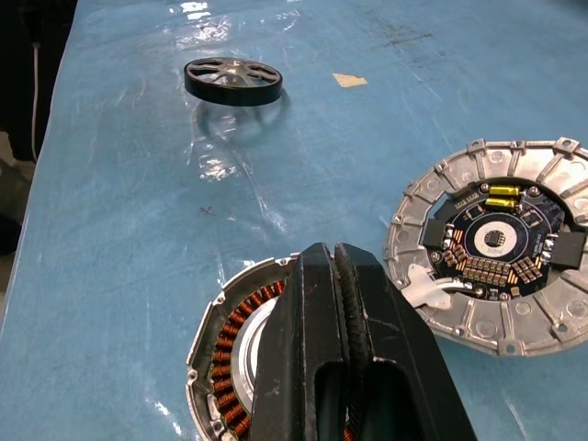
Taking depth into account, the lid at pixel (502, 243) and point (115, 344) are 7.8in apart.
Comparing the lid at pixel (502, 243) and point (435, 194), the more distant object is point (435, 194).
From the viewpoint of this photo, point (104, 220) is 10.4in away.
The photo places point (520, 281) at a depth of 5.3in.
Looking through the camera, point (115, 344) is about 7.9in away.
